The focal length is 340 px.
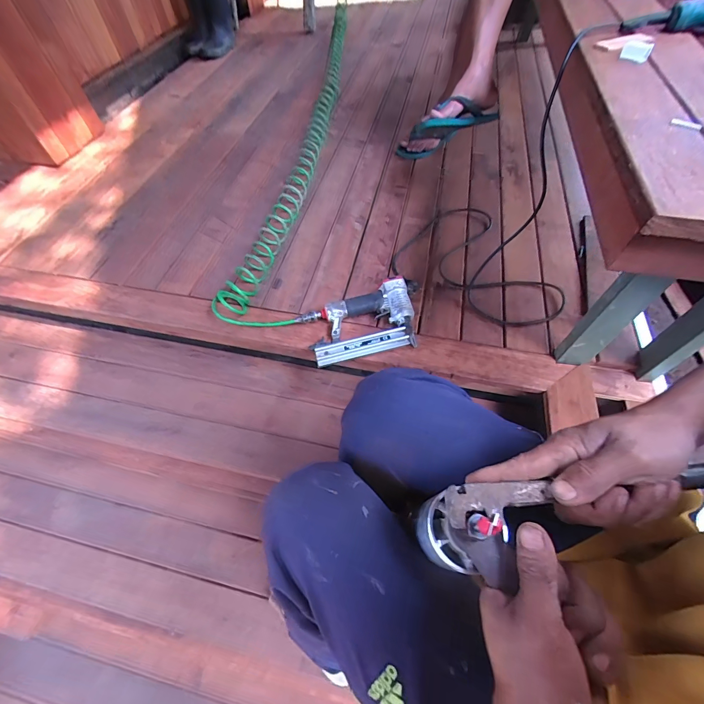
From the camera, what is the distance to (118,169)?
1076 millimetres

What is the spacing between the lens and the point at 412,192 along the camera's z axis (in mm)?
968

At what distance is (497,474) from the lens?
275 millimetres

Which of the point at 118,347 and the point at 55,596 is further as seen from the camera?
the point at 118,347

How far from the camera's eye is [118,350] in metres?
0.859

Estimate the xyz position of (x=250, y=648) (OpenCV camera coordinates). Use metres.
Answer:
(-0.191, 0.558, 0.635)

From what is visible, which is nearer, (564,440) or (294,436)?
(564,440)

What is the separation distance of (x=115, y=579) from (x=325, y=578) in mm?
676

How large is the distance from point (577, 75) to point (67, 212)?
4.102ft

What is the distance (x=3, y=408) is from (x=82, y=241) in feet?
1.476

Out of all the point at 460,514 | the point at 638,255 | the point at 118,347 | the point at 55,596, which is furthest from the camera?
the point at 118,347

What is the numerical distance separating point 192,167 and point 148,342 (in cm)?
60.9

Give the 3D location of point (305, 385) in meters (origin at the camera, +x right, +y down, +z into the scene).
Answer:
(-0.110, 0.080, 0.802)

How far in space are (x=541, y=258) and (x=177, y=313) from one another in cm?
89.7

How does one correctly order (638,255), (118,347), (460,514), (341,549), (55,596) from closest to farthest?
1. (460,514)
2. (341,549)
3. (638,255)
4. (55,596)
5. (118,347)

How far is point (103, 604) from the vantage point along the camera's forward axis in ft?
2.223

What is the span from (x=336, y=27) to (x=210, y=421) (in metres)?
1.821

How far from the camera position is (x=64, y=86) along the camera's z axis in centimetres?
102.8

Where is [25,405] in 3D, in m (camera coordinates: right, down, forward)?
(-0.743, 0.123, 0.770)

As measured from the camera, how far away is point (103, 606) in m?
0.677

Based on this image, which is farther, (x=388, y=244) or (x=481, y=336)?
(x=388, y=244)

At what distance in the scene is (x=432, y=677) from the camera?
0.872ft

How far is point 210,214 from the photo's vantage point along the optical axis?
964mm
